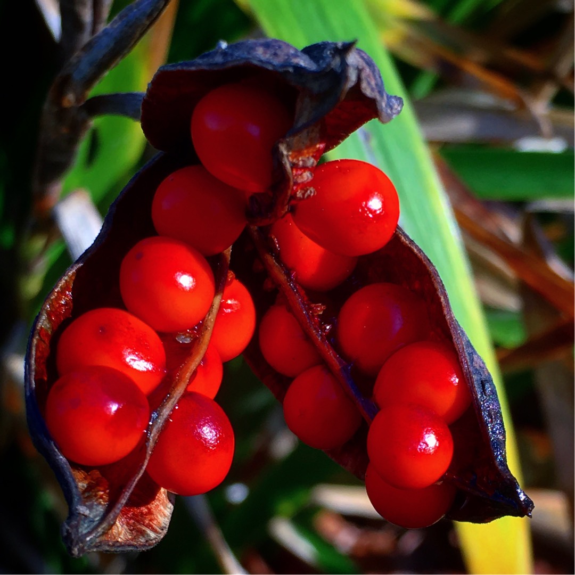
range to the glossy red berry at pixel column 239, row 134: 0.081 m
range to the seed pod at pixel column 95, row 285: 0.092 m
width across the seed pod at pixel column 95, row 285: 0.047 m
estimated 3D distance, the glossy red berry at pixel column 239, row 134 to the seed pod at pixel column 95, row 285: 0.022 m
